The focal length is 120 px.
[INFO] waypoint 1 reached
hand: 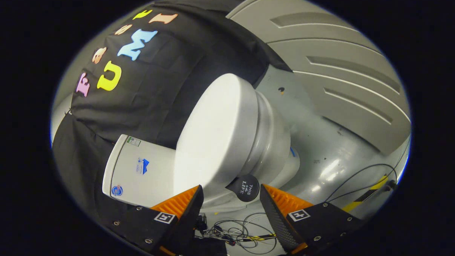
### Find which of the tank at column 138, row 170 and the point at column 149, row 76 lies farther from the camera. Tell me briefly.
The point at column 149, row 76 is further.

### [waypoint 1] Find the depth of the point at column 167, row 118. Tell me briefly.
Looks like 105.0 cm.

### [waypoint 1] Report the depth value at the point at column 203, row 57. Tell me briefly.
Around 85.6 cm.

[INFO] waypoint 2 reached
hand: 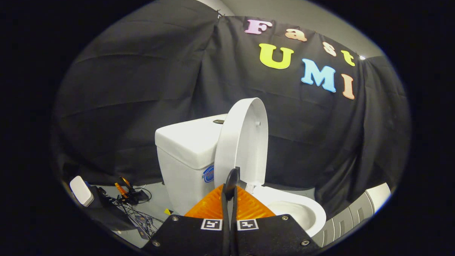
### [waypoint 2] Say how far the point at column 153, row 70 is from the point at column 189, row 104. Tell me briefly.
Around 54.1 cm.

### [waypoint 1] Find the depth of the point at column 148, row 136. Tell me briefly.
Its depth is about 105.3 cm.

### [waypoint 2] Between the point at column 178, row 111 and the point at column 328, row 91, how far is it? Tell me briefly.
About 144.6 cm, straight-line.

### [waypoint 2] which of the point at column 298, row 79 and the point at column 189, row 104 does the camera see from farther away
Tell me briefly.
The point at column 189, row 104, it's more distant.

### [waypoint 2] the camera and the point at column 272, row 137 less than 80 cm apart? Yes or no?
No.

